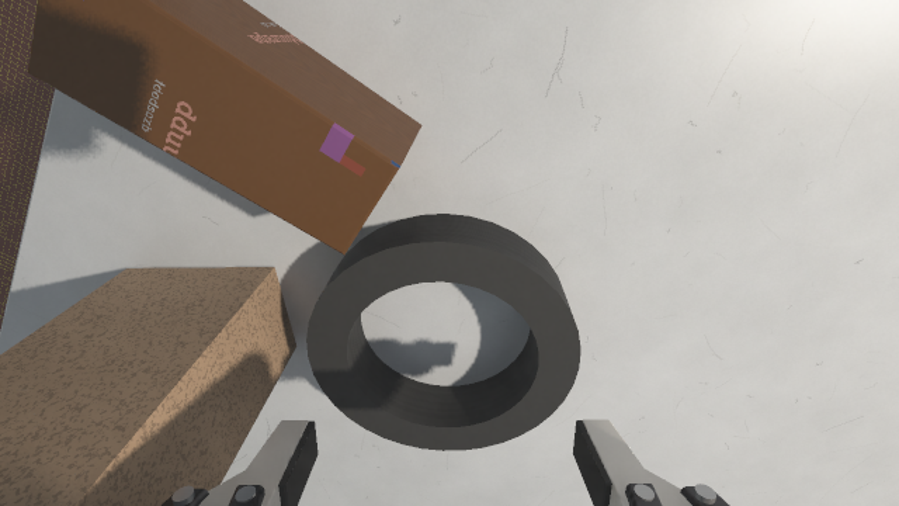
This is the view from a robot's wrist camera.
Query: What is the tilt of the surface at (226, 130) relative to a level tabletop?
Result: 0 deg
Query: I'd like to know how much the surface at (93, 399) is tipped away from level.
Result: 90 deg
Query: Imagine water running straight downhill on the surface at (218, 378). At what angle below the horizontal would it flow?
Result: 90 deg
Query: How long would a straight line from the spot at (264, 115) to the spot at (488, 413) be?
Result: 0.146m
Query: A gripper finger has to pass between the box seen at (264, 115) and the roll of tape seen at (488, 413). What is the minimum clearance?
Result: 0.013m
